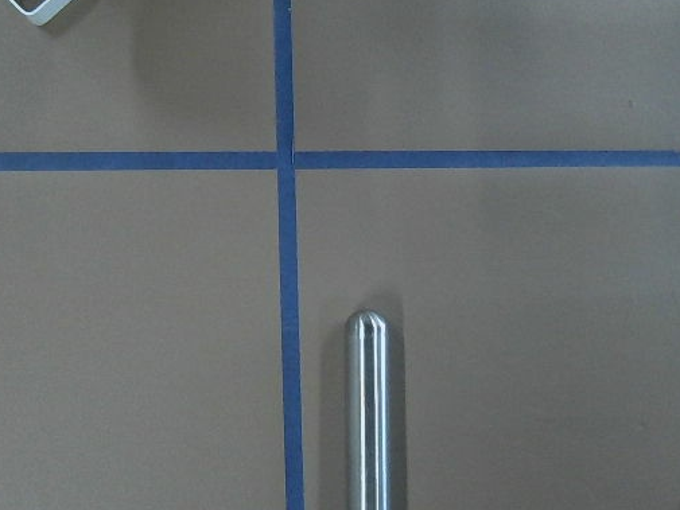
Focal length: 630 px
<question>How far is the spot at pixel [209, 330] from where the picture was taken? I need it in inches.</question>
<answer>Its depth is about 13.5 in.</answer>
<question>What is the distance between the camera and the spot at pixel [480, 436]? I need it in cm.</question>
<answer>Around 35.8 cm.</answer>
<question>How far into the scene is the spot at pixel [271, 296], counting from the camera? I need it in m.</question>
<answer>Estimated at 0.346 m.</answer>
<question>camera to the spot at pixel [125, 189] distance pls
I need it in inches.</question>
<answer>Roughly 13.4 in from the viewpoint.</answer>
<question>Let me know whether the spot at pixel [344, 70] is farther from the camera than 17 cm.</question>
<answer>yes</answer>
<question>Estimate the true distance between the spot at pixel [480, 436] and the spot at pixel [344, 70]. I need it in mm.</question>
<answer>The distance is about 223 mm.</answer>
